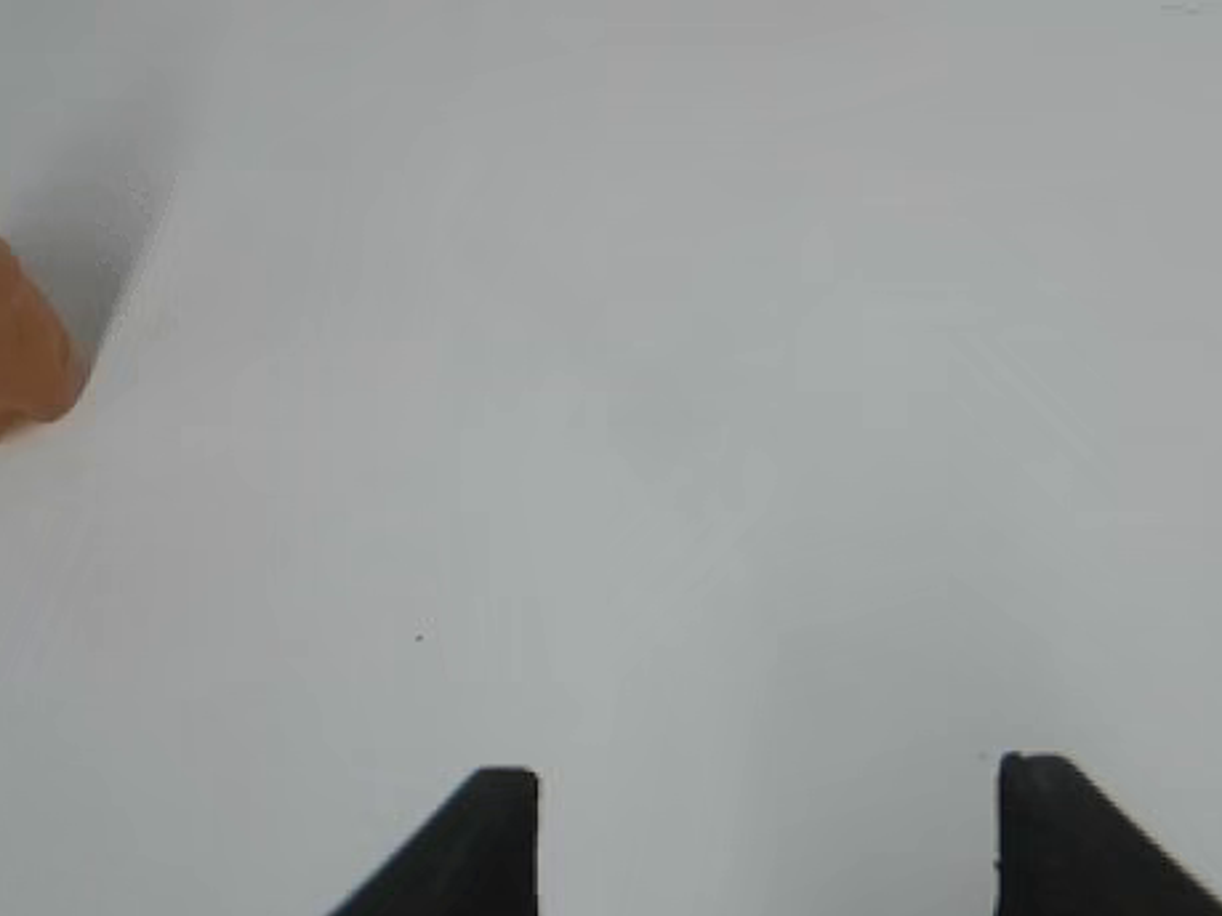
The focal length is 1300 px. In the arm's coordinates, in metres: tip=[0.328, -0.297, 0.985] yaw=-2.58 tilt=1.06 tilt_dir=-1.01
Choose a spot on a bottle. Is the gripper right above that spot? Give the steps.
Bottle: at (6, 371)
Spot straight below the gripper: below the image
Gap right in the image ≈ -0.240 m
Gap up in the image ≈ 0.264 m
Image right, in the arm's axes = (cos(yaw), sin(yaw)) = (cos(-2.58), sin(-2.58)) = (-0.846, -0.533)
Image up, in the arm's axes = (-sin(yaw), cos(yaw)) = (0.533, -0.846)
Move = gap right × image right + gap up × image up = -0.240 × (-0.846, -0.533) + 0.264 × (0.533, -0.846) = (0.344, -0.095) m
Goal = tip + move = (0.328, -0.297) + (0.344, -0.095) = (0.672, -0.392) m
Length of the move = √(0.344² + (-0.095)²) = 0.357 m
Lined up (within 0.02 m)? 0.357 ≥ 0.02, so no
